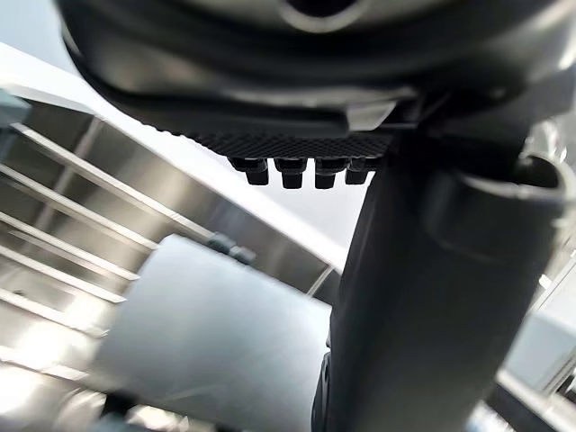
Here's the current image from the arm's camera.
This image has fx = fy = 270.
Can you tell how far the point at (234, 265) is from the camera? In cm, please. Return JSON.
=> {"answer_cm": 16.1}
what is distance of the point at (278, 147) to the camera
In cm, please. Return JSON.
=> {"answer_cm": 7.1}
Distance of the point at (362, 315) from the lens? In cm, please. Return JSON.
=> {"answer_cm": 5.7}
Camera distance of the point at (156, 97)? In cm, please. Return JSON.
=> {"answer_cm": 4.8}
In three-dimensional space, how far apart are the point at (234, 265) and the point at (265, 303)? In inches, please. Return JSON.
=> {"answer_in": 1.2}
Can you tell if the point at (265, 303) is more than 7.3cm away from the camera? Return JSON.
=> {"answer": true}
